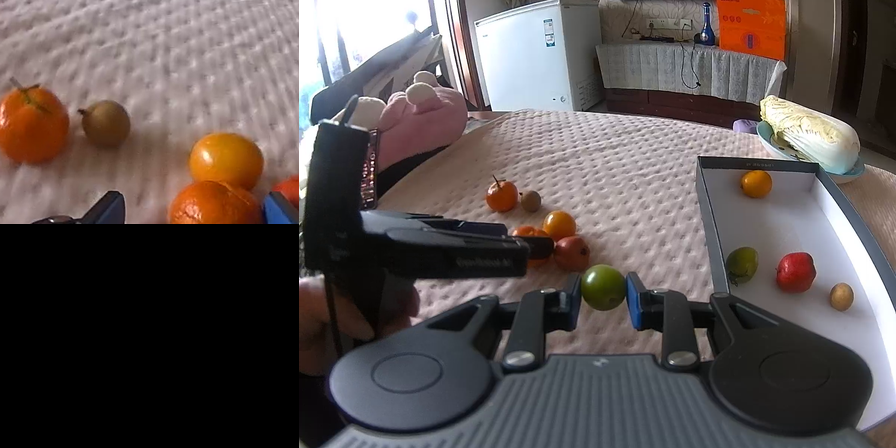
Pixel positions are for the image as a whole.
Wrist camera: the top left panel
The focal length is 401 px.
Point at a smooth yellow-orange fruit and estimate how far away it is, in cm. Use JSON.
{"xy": [225, 160], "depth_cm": 18.1}
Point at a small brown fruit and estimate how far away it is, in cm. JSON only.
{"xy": [105, 122], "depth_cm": 19.8}
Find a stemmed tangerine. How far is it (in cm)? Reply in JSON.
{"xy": [29, 125], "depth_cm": 17.6}
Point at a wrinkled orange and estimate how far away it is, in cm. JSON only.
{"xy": [216, 223], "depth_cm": 14.7}
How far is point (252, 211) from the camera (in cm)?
15.2
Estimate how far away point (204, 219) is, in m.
0.15
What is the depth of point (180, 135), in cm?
22.2
